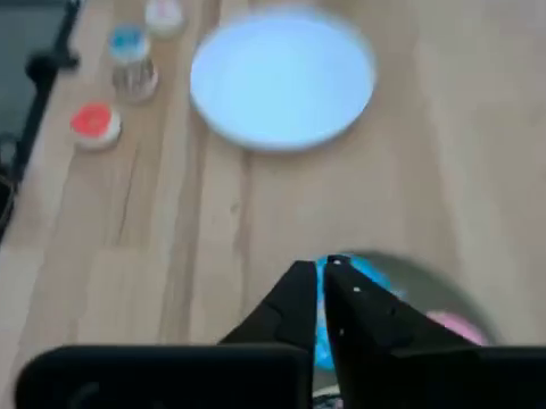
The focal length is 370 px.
the surface at (405, 218) camera distance ... 33.3 centimeters.
camera depth of the surface at (126, 230) ... 34.4 centimeters.
the surface at (480, 53) camera range ... 41.3 centimeters.
deeper of the surface at (162, 322) and the surface at (279, 312) ... The surface at (162, 322).
